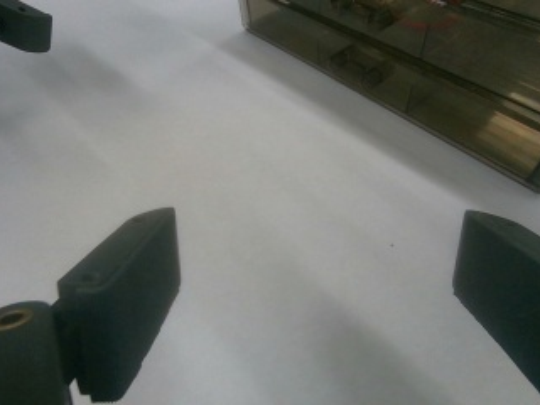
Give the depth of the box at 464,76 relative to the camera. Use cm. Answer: 17.1 cm
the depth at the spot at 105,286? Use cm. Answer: 6.5 cm
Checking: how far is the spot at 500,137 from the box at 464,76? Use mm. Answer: 34 mm
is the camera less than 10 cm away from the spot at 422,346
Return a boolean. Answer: false
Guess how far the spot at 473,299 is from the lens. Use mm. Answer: 88 mm
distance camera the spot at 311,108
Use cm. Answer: 22.6 cm
